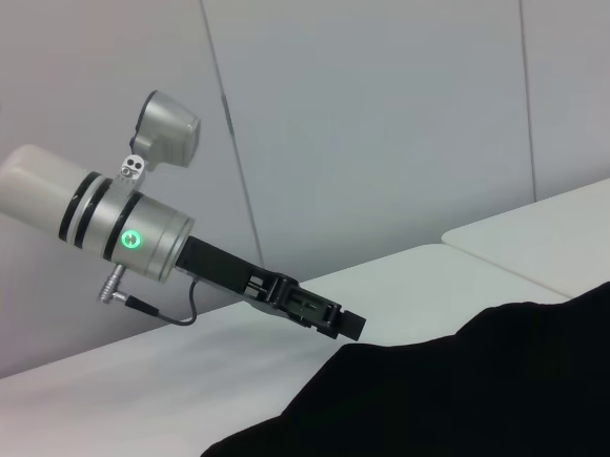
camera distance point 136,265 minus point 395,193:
-14.7 in
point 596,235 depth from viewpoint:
27.8 in
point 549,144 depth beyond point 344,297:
7.2 in
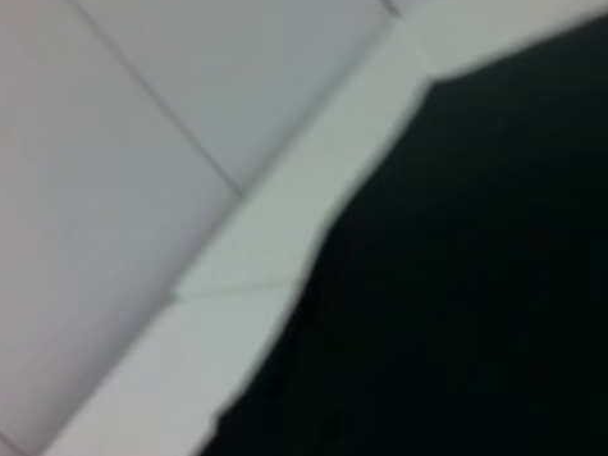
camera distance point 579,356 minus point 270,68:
-25.4 in
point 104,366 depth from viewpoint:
34.8 in
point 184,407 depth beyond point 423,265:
3.8 in
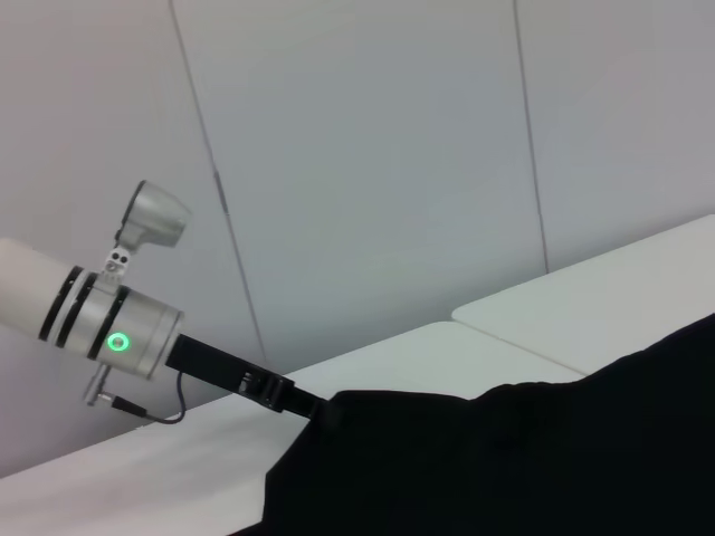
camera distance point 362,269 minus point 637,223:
-4.9 in
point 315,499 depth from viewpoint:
18.8 in
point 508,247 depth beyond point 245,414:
8.7 in
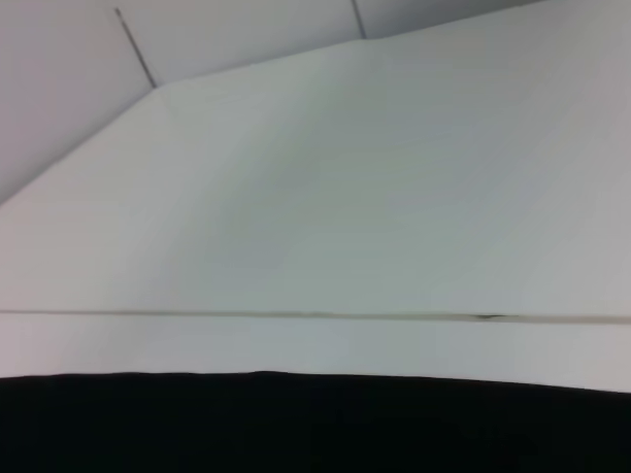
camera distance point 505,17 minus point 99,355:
13.0 in
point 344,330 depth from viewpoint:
15.5 in
